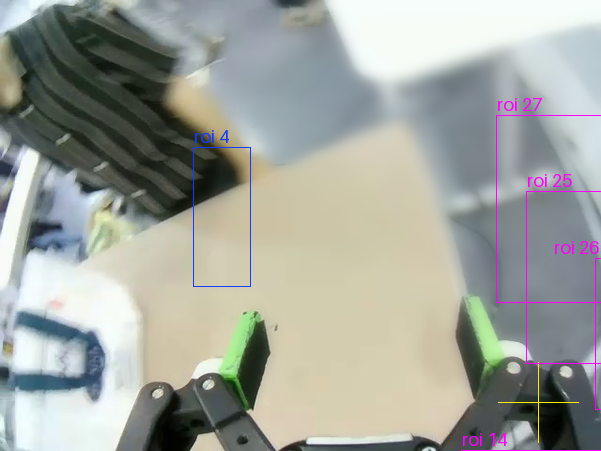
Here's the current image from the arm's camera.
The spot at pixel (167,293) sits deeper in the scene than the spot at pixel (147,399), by 49.5 cm.
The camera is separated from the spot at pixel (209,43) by 256.6 cm.
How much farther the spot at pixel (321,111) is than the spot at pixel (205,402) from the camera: 162.7 cm.
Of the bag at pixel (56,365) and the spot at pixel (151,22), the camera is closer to the bag at pixel (56,365).
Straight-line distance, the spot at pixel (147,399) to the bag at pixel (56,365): 60.8 cm.
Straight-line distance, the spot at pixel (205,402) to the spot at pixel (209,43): 309.7 cm.
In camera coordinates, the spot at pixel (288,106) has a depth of 183.7 cm.
